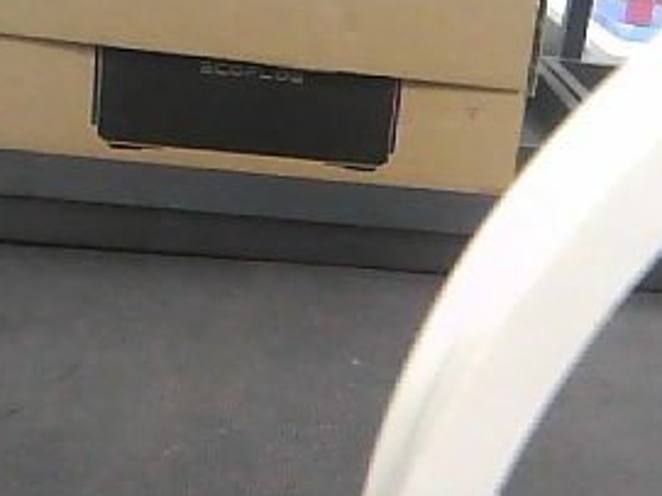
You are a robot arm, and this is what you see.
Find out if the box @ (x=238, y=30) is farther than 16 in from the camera yes
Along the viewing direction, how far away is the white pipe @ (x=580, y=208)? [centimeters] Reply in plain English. In camera coordinates, the white pipe @ (x=580, y=208) has a depth of 8.6 cm.
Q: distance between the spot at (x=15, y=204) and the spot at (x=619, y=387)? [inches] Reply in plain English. The real-world distance between the spot at (x=15, y=204) and the spot at (x=619, y=387) is approximately 19.1 in.
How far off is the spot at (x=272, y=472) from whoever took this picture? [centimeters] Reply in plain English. In this image, the depth of the spot at (x=272, y=472) is roughly 71.3 cm.
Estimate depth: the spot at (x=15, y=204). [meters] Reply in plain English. In this image, the depth of the spot at (x=15, y=204) is roughly 0.959 m.
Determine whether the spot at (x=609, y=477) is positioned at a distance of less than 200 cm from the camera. yes
